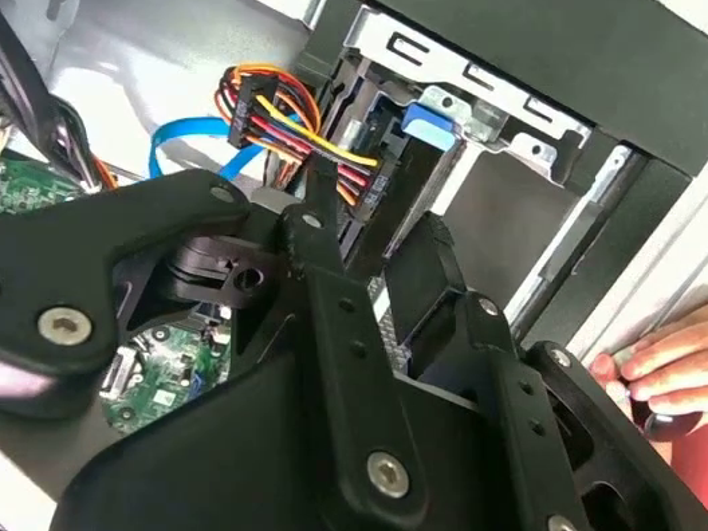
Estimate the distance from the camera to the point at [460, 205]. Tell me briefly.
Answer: It's roughly 298 millimetres from the lens.
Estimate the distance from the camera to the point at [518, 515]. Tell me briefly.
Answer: It's roughly 72 millimetres from the lens.
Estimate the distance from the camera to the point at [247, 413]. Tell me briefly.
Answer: It's roughly 73 millimetres from the lens.
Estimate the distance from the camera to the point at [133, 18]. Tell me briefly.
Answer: It's roughly 278 millimetres from the lens.
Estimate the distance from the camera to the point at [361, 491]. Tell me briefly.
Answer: It's roughly 63 millimetres from the lens.
